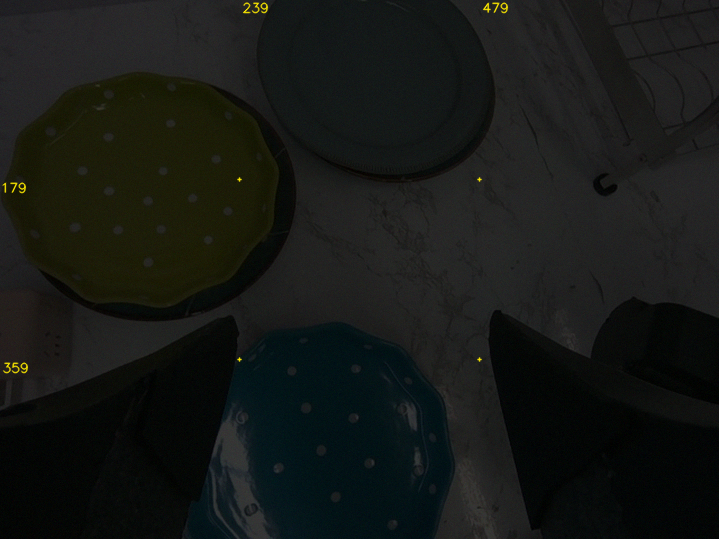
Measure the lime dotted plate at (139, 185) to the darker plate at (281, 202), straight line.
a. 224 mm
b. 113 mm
b

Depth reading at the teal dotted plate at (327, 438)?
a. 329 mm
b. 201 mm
a

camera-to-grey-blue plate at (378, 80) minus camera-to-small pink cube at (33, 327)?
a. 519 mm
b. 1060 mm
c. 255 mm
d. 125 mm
d

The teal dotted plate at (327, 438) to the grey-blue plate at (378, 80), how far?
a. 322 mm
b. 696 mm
a

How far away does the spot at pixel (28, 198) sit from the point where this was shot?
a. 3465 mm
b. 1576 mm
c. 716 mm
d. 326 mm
d

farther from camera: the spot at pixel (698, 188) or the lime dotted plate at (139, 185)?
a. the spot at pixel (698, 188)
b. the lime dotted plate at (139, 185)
a

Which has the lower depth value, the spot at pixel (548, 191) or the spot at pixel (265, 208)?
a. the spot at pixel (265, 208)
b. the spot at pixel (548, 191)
a

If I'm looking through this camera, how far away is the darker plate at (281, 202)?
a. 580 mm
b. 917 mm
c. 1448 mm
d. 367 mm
d

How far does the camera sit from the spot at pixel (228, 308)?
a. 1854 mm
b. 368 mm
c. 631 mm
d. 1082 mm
b

